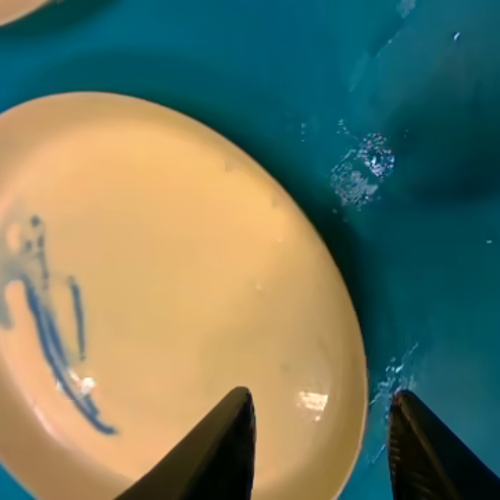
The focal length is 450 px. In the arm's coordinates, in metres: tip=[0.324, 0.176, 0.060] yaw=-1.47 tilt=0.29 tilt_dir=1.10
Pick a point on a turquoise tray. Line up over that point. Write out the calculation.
Turquoise tray: at (427, 111)
Going straight down, the gripper lands at: (366, 299)
Error right in the picture ≈ 0.015 m
Error up in the picture ≈ 0.063 m
Picture right, in the arm's axes = (cos(yaw), sin(yaw)) = (cos(-1.47), sin(-1.47)) = (0.101, -0.995)
Picture up, in the arm's axes = (-sin(yaw), cos(yaw)) = (0.995, 0.101)
Move = error right * picture right + error up * picture up = 0.015 * (0.101, -0.995) + 0.063 * (0.995, 0.101) = (0.064, -0.009) m
Target = tip + move = (0.324, 0.176) + (0.064, -0.009) = (0.388, 0.167) m
Length of the move = sqrt(0.064^2 + (-0.009)^2) = 0.065 m
Lined up before moving (within 0.02 m)? 0.065 >= 0.02, so no
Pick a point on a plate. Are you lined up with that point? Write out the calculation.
Plate: at (134, 286)
Going straight down, the gripper lands at: (366, 299)
Error right in the picture ≈ -0.094 m
Error up in the picture ≈ -0.005 m (as if seen from straight overhead; perspective puts the point's pixel above the landing spot)
Picture right, in the arm's axes = (cos(yaw), sin(yaw)) = (cos(-1.47), sin(-1.47)) = (0.101, -0.995)
Picture up, in the arm's axes = (-sin(yaw), cos(yaw)) = (0.995, 0.101)
Move = error right * picture right + error up * picture up = -0.094 * (0.101, -0.995) + (-0.005) * (0.995, 0.101) = (-0.014, 0.093) m
Target = tip + move = (0.324, 0.176) + (-0.014, 0.093) = (0.310, 0.269) m
Length of the move = sqrt((-0.014)^2 + 0.093^2) = 0.094 m
Lined up (within 0.02 m)? 0.094 >= 0.02, so no
